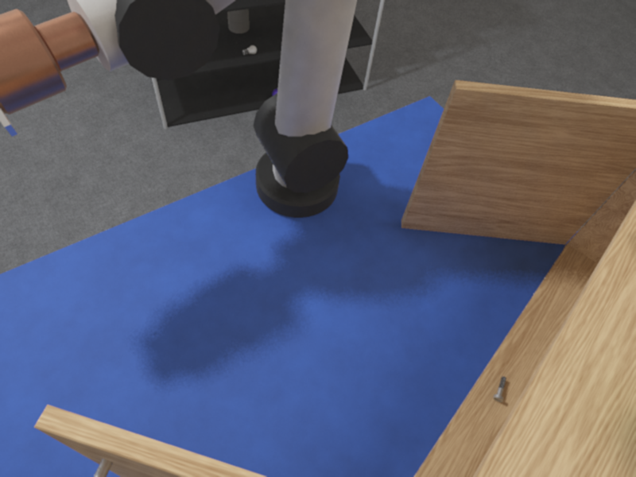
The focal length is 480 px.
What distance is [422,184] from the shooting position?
2.058ft

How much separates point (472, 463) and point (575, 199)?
0.357 meters

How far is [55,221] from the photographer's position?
57.32 inches

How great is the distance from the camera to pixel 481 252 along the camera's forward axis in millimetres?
702

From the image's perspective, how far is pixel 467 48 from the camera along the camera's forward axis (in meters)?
2.124

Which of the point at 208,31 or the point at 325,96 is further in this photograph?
the point at 325,96

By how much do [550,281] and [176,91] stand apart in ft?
5.076

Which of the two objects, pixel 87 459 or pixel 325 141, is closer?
pixel 87 459

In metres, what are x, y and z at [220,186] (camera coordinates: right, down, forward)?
(-0.148, -0.079, 0.731)

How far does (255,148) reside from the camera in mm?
1690

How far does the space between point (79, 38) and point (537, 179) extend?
0.531 m

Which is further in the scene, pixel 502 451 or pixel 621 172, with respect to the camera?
pixel 621 172

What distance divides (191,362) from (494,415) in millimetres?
361

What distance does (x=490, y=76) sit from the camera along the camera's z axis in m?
2.026

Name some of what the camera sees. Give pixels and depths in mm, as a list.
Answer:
- bolt [500, 390]: 570 mm

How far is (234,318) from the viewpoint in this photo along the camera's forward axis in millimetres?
614

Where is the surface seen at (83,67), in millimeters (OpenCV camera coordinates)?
(-901, -654, 1850)

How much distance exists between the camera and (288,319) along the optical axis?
61.9 cm
